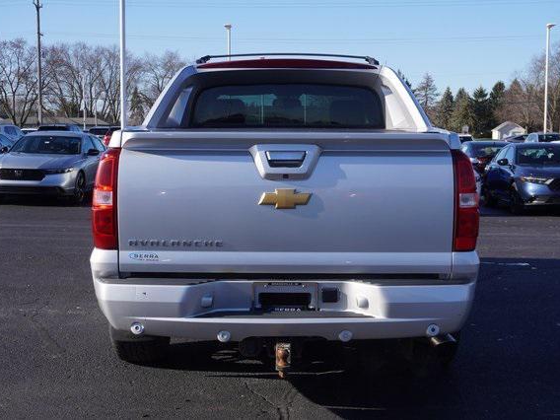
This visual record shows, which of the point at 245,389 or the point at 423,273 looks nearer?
the point at 423,273

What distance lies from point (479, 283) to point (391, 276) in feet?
13.7

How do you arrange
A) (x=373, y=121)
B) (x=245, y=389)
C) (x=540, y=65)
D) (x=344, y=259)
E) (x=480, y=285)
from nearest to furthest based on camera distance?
1. (x=344, y=259)
2. (x=245, y=389)
3. (x=373, y=121)
4. (x=480, y=285)
5. (x=540, y=65)

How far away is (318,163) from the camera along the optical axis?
365 centimetres

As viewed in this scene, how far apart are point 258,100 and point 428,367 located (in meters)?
2.37

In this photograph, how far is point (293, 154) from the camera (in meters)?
3.63

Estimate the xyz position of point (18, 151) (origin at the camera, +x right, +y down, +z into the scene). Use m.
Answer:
(-5.76, -1.29, 15.67)

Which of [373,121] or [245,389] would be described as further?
[373,121]

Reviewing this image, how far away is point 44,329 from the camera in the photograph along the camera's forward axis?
572cm

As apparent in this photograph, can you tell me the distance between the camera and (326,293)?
3.70 meters

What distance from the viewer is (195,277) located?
3689 mm

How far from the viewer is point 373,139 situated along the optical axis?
3.62m

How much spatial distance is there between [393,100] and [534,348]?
85.1 inches

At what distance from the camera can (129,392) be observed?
173 inches

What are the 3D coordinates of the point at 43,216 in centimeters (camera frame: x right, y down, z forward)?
(-438, 12, 1320)

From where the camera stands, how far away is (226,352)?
519 cm

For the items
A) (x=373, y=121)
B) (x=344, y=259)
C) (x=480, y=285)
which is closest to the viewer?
(x=344, y=259)

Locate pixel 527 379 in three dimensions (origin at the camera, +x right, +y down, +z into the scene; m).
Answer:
(1.65, 1.12, 4.70)

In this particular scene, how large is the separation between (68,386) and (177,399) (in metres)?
0.74

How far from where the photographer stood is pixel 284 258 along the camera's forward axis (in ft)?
12.0

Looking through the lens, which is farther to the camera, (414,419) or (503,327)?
(503,327)

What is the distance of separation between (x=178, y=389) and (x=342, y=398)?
3.35 ft

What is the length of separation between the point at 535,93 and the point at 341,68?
79.3 m
